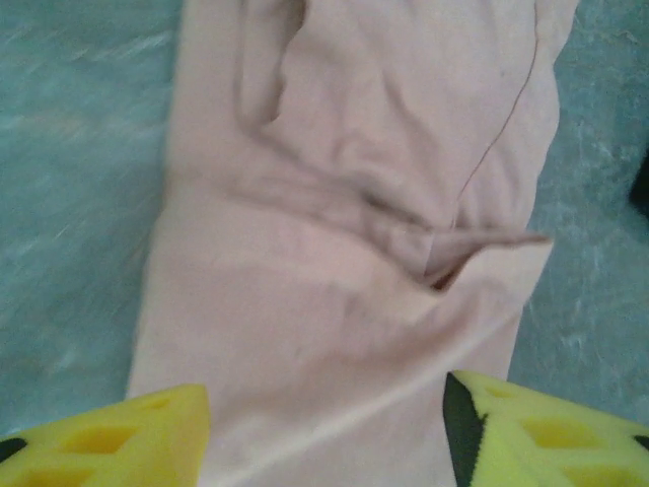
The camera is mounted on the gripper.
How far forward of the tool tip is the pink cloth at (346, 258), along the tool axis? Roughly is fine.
120 millimeters
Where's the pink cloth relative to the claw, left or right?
right
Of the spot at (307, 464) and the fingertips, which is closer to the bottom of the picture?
the spot at (307, 464)
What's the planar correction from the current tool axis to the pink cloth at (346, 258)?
right: 11 millimeters, down: 28 millimeters
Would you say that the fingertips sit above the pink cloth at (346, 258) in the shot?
no
